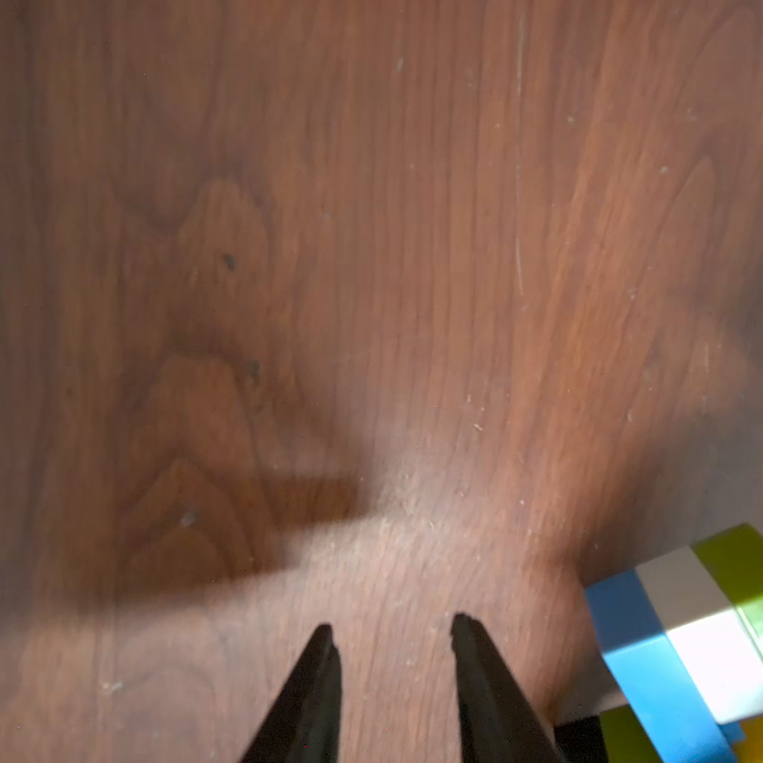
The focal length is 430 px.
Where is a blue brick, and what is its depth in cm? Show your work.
Position in the image: (685, 732)
Opposite edges: (625, 695), (682, 663)
Apparent span = √((682 − 625)² + (695 − 663)²) = 65 px
Physical span ≈ 1.9 cm
Distance from the camera = focal length × physical span / apparent span = 430 × 1.9 / 65 = 12.6 cm
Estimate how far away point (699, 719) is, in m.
0.13
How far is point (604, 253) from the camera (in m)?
0.12
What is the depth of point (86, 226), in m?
0.08
